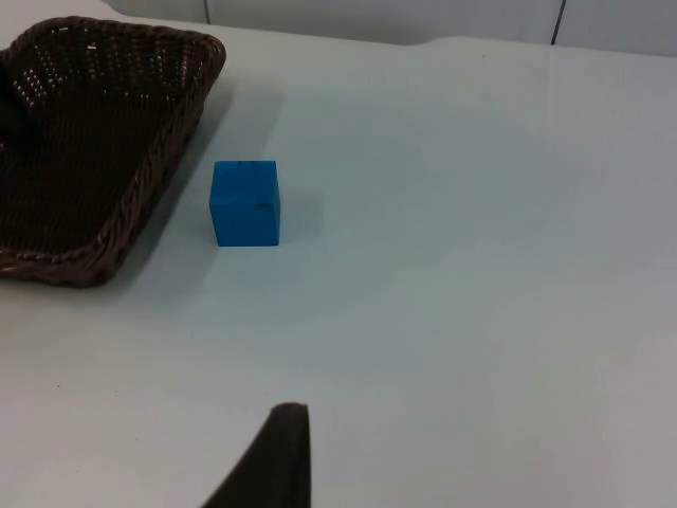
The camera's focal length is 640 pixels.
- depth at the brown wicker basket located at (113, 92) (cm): 59.0
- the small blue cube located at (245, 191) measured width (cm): 5.1
